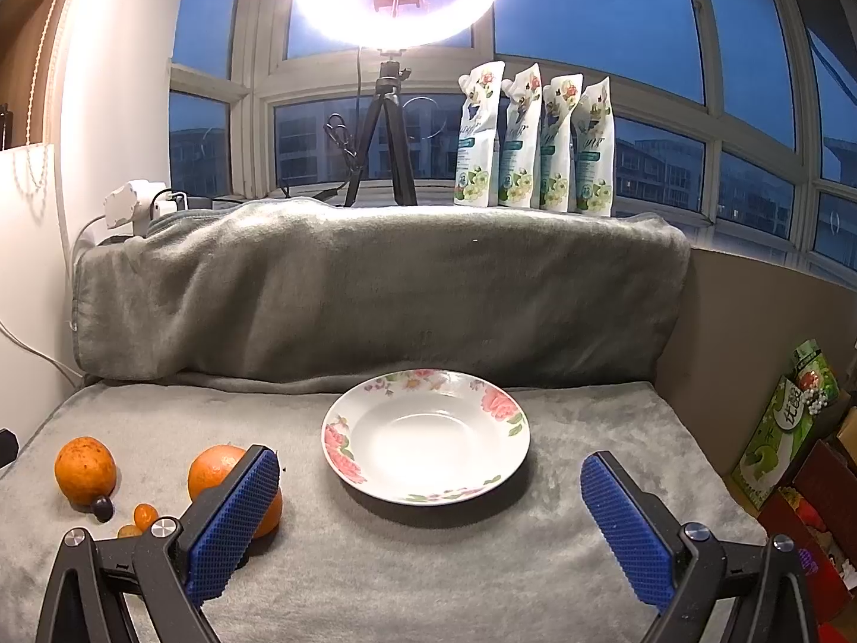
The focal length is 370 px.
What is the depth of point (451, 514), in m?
0.254
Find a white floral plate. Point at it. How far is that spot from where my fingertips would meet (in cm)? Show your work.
Where the fingertips would meet: at (430, 448), depth ≈ 12.9 cm
White floral plate: at (514, 447), depth ≈ 28.5 cm
Ahead = object depth − fingertip depth = 28.5 − 12.9 = 15.6 cm
Right of the fingertips ≈ 7.0 cm
Down from the fingertips ≈ 4.5 cm
Distance = √(ahead² + right² + down²) = √(15.6² + 7.0² + 4.5²) = 17.7 cm
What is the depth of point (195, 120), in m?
0.684
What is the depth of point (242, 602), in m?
0.173
